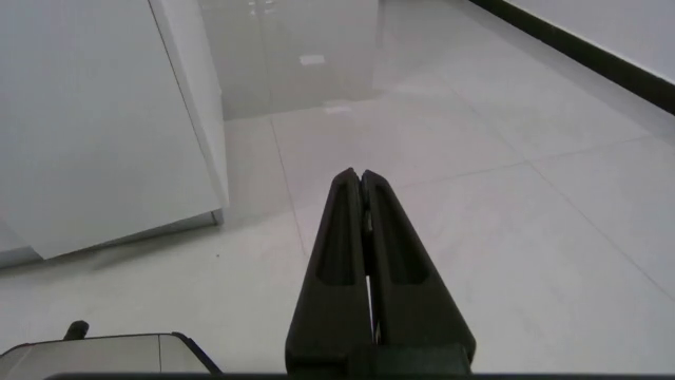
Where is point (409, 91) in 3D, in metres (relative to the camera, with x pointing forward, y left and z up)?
(1.283, -0.279, 0.380)

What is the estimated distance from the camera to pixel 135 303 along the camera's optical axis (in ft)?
2.522

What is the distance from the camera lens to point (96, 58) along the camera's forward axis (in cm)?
51.9

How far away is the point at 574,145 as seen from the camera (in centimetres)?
109.5

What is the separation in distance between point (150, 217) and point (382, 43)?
1.219 meters

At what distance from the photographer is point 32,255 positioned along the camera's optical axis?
33.10 inches

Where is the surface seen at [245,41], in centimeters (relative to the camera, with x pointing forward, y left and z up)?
(109.8, 29.2, 48.7)

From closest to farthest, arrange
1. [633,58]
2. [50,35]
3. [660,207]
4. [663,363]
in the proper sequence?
[50,35], [663,363], [660,207], [633,58]

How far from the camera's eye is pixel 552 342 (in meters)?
0.703

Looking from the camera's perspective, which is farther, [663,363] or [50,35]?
[663,363]

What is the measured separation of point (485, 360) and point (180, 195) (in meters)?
0.716

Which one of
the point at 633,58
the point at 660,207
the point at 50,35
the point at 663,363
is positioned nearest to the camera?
the point at 50,35

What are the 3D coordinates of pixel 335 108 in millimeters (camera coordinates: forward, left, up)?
(1222, -1, 300)

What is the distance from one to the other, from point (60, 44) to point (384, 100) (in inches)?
37.73

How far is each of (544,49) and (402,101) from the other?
0.775 m

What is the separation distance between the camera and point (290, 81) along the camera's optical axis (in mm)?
1233

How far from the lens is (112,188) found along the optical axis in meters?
0.688

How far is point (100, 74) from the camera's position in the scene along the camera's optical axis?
0.535 meters

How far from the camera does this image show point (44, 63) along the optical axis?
50.9 cm

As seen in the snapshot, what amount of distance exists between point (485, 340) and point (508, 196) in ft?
1.404

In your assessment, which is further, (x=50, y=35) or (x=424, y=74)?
(x=424, y=74)

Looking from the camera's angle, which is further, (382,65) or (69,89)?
(382,65)

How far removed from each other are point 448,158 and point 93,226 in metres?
0.956
